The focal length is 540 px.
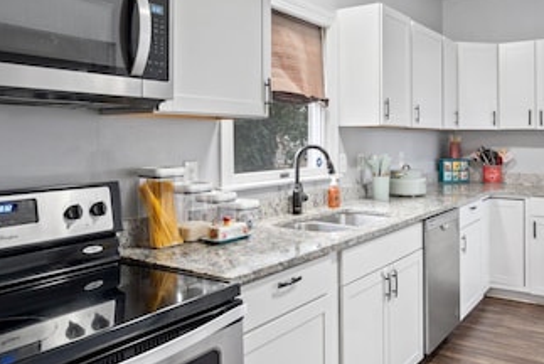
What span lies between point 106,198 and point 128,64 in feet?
1.54

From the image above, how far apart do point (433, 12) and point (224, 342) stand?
13.4 ft

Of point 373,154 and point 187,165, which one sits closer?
point 187,165

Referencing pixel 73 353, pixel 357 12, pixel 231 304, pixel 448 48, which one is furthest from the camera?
pixel 448 48

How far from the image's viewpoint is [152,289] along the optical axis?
1.54 meters

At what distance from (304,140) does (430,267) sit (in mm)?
1014

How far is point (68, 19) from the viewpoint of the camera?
145cm

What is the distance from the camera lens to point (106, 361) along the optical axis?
1.19 m

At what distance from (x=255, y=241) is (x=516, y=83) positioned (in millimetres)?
3206

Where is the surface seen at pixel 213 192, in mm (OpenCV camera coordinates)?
(-224, 37, 2144)

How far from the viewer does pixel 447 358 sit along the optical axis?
3.13 m

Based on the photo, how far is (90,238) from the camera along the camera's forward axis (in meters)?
1.76

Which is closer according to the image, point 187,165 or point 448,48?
point 187,165

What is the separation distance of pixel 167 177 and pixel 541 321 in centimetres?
299

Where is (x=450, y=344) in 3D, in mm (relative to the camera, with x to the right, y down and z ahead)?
(1111, 995, 3324)

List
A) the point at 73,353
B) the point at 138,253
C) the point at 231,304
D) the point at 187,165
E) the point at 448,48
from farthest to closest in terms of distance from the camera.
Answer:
the point at 448,48
the point at 187,165
the point at 138,253
the point at 231,304
the point at 73,353

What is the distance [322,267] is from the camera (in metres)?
2.03

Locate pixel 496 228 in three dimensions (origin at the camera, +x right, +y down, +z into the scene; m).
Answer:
(1.75, 0.36, 4.07)

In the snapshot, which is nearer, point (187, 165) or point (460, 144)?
point (187, 165)

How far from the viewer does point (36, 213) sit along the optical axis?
163 centimetres

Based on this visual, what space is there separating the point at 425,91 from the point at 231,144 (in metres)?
1.93

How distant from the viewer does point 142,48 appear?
160cm

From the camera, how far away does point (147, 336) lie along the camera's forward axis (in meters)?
1.29
